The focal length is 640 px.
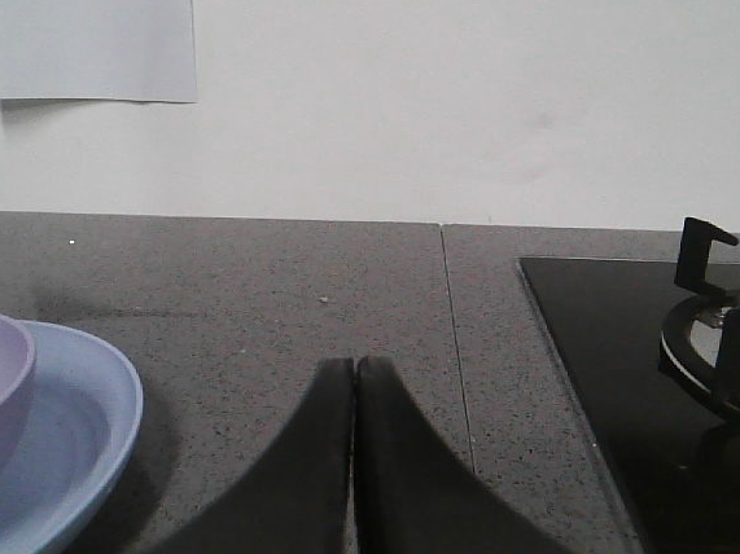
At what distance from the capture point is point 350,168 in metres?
0.622

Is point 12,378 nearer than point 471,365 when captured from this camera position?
Yes

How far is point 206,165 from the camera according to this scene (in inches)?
24.88

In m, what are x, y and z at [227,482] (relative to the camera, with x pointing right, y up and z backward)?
(-0.059, -0.086, -0.273)

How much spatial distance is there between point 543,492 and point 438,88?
1.298 ft

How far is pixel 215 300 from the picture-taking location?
459mm

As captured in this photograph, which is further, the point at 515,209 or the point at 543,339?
the point at 515,209

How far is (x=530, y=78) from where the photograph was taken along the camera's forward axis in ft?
1.881

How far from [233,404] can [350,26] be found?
0.374m

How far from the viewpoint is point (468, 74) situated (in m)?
0.575

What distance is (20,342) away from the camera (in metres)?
0.292

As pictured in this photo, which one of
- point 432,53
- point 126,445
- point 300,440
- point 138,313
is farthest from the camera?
point 432,53

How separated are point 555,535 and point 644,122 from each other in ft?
1.409

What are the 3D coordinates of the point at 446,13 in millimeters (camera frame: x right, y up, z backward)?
(67, 232, -555)

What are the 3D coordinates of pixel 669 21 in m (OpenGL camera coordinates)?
(0.255, 0.218, -0.545)

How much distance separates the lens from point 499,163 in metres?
0.608

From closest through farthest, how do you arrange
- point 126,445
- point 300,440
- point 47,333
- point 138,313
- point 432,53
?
point 300,440 → point 126,445 → point 47,333 → point 138,313 → point 432,53

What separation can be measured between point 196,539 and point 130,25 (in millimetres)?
608

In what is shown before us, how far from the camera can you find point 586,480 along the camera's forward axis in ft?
0.973

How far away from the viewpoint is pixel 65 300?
17.89 inches

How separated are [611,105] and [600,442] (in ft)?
1.203

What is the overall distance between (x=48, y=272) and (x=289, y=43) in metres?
0.286
